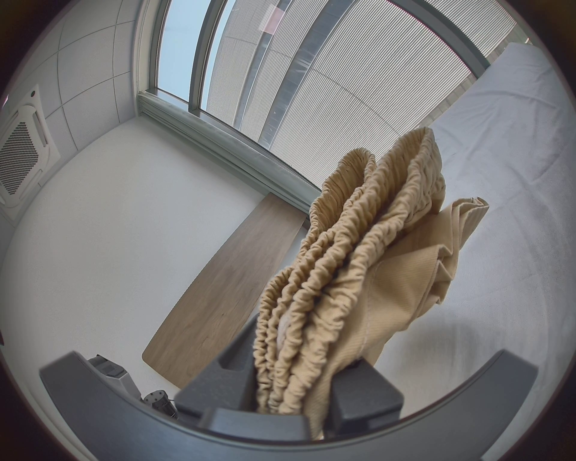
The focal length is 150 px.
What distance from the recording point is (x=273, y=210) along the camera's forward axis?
1.278 metres

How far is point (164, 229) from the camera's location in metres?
0.905

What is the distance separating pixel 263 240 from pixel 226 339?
68.8 cm

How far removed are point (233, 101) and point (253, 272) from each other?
135.9 centimetres

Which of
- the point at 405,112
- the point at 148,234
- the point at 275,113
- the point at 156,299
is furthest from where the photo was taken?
the point at 275,113

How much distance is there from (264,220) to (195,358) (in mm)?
1023

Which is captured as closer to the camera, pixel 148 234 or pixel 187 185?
pixel 148 234

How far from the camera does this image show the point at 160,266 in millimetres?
797

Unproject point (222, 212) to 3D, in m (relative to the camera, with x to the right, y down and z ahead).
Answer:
(-0.507, -0.140, 1.147)

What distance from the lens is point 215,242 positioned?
3.358 ft

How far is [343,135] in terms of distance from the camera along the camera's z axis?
2.844ft

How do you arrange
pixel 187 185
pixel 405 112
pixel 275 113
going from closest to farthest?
1. pixel 405 112
2. pixel 275 113
3. pixel 187 185

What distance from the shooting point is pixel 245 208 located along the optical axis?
1.255m

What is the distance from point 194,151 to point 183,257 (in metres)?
1.064

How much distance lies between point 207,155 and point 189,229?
78.4 cm

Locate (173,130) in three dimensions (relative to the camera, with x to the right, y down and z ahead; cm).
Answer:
(-116.9, -103.6, 119.6)

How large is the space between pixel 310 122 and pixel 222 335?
4.668 ft

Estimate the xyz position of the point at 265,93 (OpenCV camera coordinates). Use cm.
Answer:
(-15.3, -93.2, 83.5)

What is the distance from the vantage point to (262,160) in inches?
44.09

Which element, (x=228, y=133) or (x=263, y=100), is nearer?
(x=263, y=100)

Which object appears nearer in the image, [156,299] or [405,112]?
[405,112]

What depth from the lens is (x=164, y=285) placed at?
76.0 centimetres

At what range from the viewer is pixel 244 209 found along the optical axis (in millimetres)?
1246
